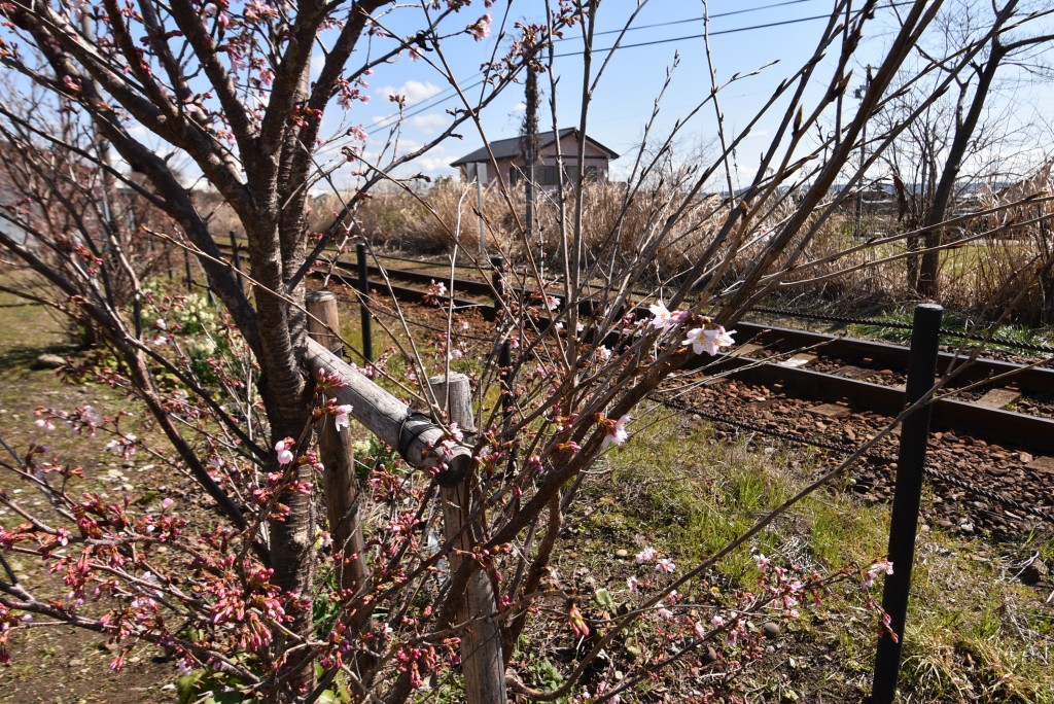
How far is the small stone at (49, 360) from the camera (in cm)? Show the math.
Opposite edges: (35, 361), (65, 361)
Physical size ≈ 29.2 cm
Apparent size = 65 − 35 = 30 px
Focal length ≈ 680 px
Distance = focal length × physical size / apparent size = 680 × 29.2 / 30 = 661.9 cm
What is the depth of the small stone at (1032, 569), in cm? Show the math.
Opposite edges: (1020, 581), (1046, 565)
Physical size ≈ 12.9 cm
Apparent size = √((1046 − 1020)² + (581 − 565)²) = 31 px
Distance = focal length × physical size / apparent size = 680 × 12.9 / 31 = 283.0 cm
